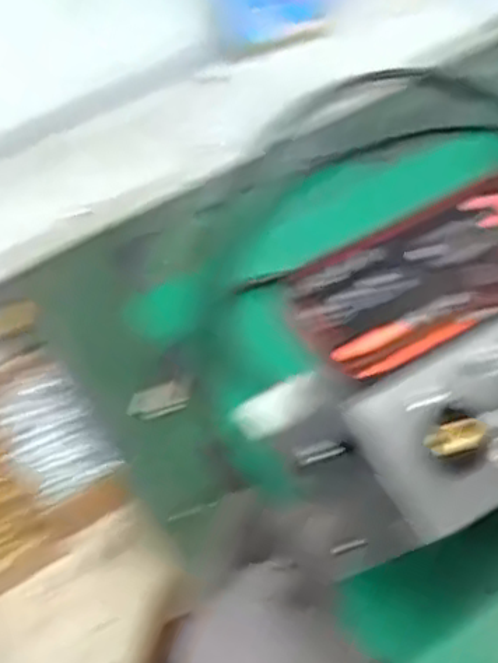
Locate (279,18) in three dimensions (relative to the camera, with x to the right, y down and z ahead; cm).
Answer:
(3.3, -28.9, 84.2)

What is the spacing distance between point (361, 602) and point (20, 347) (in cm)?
37.1

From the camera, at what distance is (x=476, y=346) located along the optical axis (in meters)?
0.38

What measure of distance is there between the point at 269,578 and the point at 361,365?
0.10 meters

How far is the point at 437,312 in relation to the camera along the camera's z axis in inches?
15.32

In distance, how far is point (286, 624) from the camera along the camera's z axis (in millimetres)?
342

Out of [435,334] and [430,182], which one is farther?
[430,182]

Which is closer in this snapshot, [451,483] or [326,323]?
[451,483]

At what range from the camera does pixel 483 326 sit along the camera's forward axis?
0.38 m

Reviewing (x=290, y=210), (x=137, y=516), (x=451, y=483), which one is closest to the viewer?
(x=451, y=483)

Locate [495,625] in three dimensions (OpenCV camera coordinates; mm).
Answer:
(174, 208, 566)

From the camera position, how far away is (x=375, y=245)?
413mm

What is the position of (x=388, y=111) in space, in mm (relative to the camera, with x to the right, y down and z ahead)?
(133, -203, 814)

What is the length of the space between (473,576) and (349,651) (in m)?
0.27

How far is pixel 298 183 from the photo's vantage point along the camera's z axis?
2.609ft

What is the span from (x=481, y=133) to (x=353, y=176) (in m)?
0.13

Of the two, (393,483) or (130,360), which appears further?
(130,360)

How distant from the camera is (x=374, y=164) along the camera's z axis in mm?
804

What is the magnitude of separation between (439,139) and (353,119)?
8.3cm

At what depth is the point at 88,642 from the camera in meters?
0.65

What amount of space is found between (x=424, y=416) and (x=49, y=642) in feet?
1.35

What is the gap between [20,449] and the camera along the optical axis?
71.7 centimetres

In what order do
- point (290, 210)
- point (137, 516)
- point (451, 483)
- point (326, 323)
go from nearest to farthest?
point (451, 483), point (326, 323), point (137, 516), point (290, 210)
